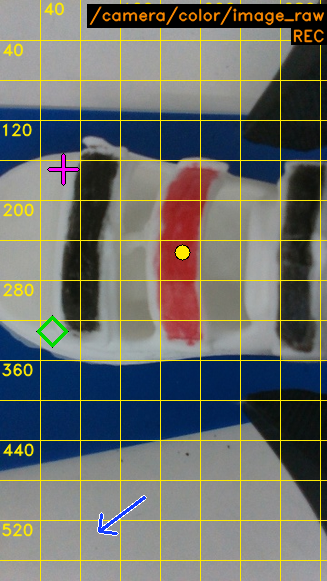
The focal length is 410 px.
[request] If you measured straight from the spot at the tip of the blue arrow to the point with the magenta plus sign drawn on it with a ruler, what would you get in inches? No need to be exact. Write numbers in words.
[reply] four inches
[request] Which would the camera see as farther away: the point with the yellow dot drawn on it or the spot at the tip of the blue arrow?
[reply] the spot at the tip of the blue arrow
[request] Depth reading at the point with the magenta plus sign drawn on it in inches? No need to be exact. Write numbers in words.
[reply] four inches
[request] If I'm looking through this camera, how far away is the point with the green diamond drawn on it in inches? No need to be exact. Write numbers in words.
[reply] four inches
